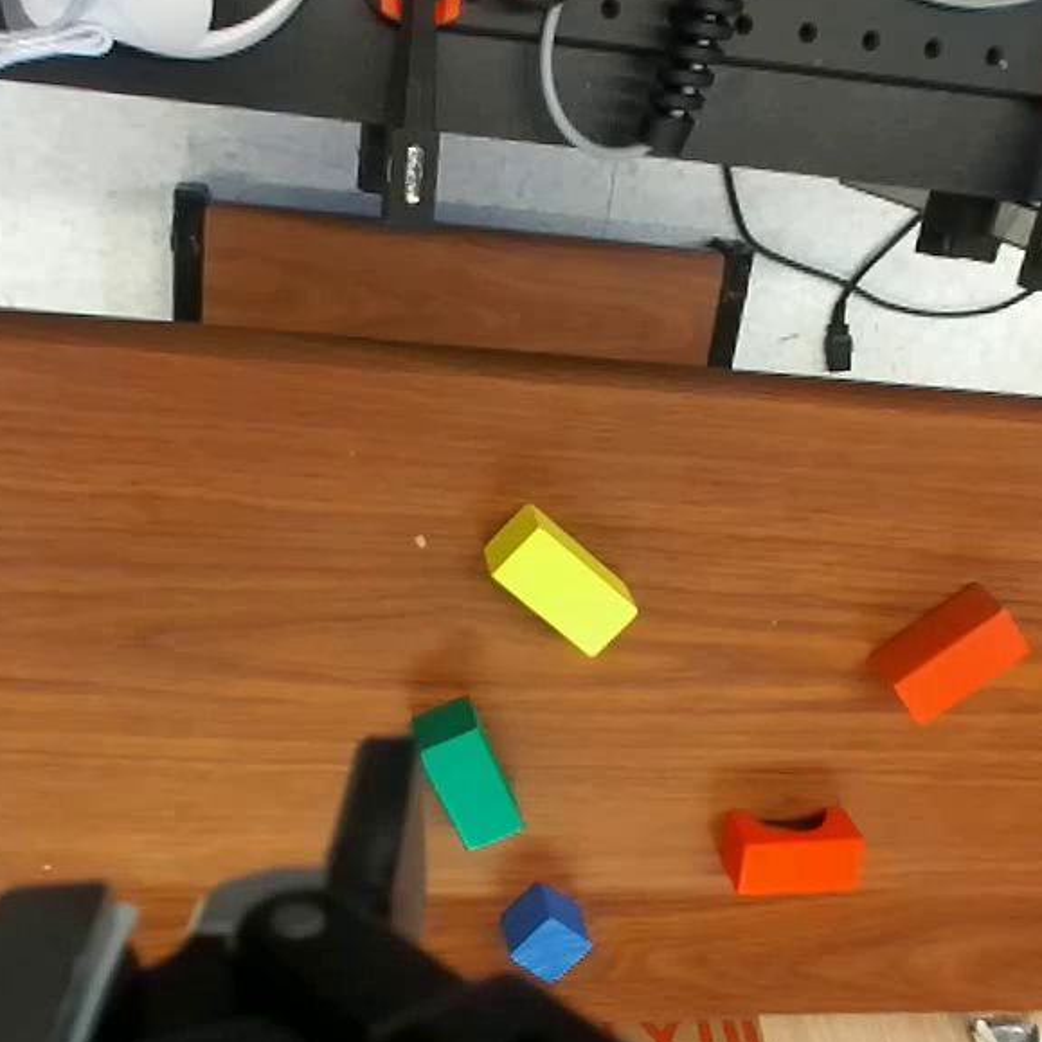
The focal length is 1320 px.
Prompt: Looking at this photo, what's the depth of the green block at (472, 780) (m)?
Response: About 0.568 m from the camera.

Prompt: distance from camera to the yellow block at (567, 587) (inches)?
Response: I'd estimate 22.0 in.

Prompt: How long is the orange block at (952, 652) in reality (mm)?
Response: 64 mm or so.

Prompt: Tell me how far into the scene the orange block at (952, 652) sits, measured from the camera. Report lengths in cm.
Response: Its depth is about 61.3 cm.

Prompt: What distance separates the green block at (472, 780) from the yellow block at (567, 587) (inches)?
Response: Estimated: 3.6 in.

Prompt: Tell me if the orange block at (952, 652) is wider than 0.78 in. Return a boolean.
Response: true

